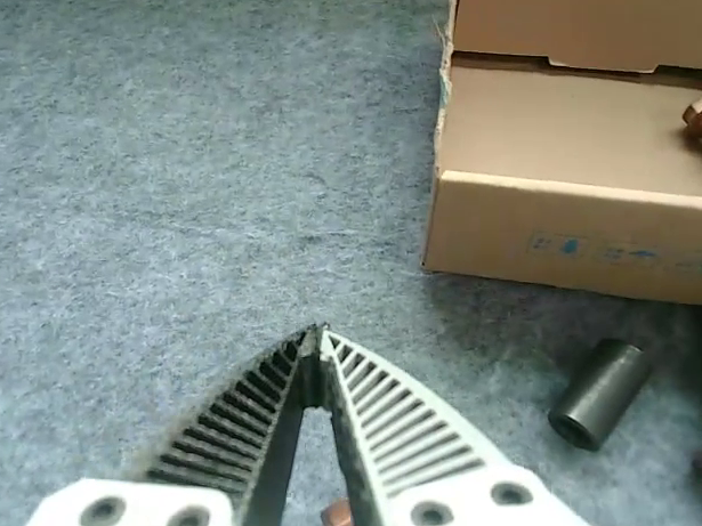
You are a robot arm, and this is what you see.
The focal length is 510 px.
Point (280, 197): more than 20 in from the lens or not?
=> No.
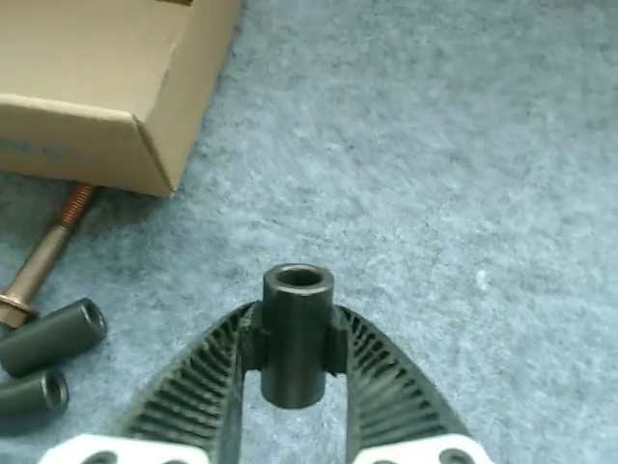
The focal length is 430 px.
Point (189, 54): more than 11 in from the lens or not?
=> No.
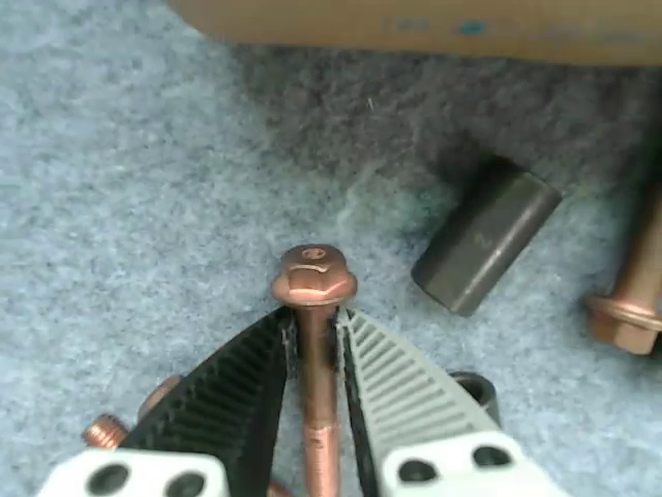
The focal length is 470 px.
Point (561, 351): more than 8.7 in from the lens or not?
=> No.
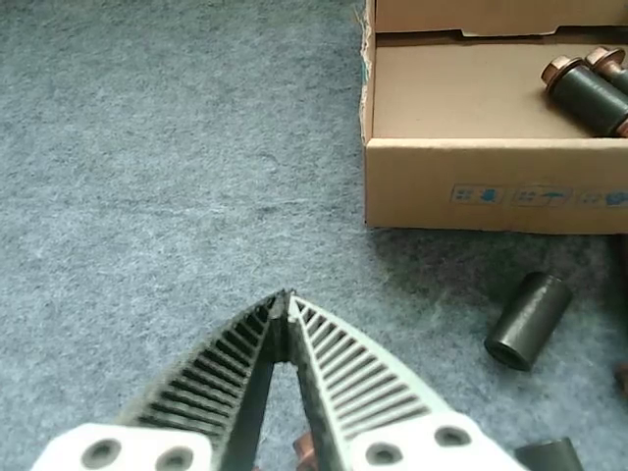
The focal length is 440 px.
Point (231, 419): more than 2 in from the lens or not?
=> Yes.
